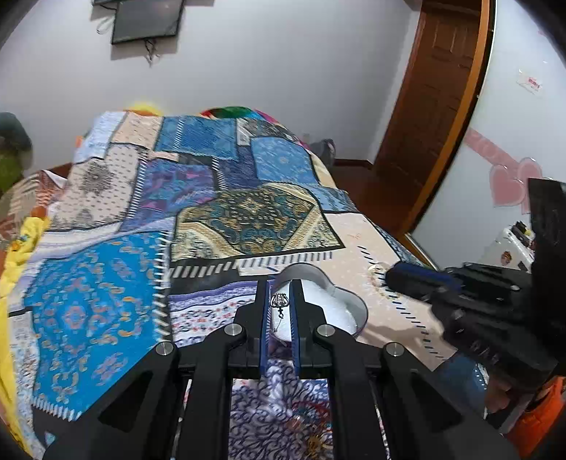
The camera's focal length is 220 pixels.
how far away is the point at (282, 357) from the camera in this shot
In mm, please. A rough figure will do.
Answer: 179 mm
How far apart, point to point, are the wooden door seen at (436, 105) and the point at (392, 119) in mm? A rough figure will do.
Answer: 520 mm
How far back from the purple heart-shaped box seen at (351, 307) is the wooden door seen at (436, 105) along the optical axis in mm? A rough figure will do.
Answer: 1059 mm
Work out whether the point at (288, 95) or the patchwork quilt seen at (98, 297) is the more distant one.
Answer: the point at (288, 95)
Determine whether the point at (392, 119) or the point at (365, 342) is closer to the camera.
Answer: the point at (365, 342)
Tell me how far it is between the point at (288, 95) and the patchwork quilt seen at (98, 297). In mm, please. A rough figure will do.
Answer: 1611 mm
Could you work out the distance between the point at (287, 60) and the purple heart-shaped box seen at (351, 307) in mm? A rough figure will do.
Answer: 1558 mm
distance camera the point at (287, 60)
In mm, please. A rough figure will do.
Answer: 1185 mm
